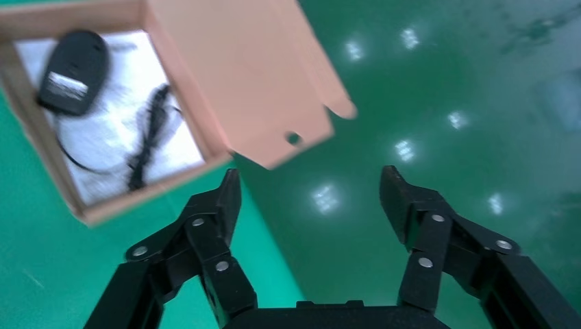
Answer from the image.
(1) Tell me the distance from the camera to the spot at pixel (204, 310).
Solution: 37.1 centimeters
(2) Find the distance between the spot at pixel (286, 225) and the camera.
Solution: 46.3 centimeters
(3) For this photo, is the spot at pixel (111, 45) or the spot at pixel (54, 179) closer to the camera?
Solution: the spot at pixel (54, 179)
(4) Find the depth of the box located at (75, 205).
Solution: 32.8 centimeters
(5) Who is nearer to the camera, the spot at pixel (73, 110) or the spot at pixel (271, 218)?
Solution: the spot at pixel (73, 110)
